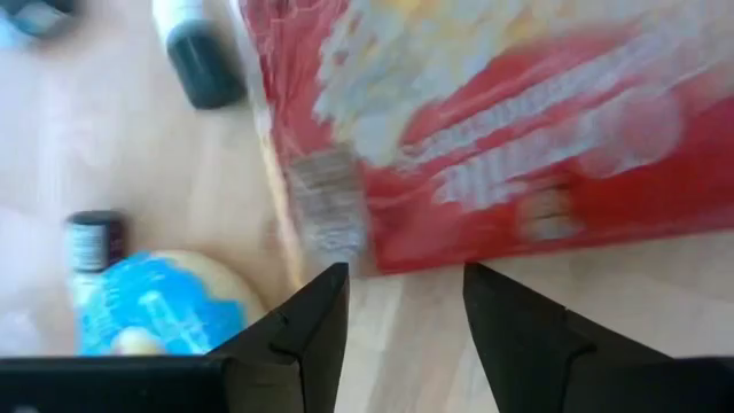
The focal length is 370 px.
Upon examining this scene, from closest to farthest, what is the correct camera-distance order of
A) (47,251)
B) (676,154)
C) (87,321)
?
(676,154) → (87,321) → (47,251)

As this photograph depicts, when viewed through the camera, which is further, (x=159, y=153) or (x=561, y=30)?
(x=159, y=153)

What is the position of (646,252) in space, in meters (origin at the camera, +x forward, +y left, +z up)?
(0.111, -0.083, -0.013)

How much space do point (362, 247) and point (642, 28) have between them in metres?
0.101

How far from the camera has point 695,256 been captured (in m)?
0.107

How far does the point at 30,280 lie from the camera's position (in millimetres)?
206

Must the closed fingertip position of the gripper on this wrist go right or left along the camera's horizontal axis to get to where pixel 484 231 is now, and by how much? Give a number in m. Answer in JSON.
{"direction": "right", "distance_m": 0.025}

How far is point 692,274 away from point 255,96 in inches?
6.15

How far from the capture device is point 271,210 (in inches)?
5.90

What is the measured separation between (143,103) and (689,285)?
213mm

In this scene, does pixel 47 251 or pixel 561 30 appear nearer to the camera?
pixel 561 30

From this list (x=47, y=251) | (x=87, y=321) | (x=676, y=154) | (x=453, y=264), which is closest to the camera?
(x=676, y=154)

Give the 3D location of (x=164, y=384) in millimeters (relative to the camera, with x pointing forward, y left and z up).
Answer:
(36, 20, -17)

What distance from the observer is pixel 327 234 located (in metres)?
0.135

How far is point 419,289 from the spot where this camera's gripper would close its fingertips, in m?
0.028

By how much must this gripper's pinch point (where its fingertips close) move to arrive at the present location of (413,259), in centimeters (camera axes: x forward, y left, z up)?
(1.6, -0.5, 0.2)

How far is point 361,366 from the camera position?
14.7cm

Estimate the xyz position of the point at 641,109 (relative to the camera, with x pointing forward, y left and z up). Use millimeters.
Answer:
(96, -71, 26)

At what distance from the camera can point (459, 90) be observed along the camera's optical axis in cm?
11.1

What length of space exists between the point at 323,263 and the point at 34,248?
17.7 cm

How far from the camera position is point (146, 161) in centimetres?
16.7

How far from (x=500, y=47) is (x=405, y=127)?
35mm

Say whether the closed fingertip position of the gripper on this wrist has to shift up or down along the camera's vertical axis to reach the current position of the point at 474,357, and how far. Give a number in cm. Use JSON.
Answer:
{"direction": "down", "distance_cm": 3.3}

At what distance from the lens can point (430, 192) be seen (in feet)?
0.389

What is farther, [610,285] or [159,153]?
[159,153]

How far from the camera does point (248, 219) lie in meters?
0.154

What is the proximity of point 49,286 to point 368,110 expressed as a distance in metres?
0.206
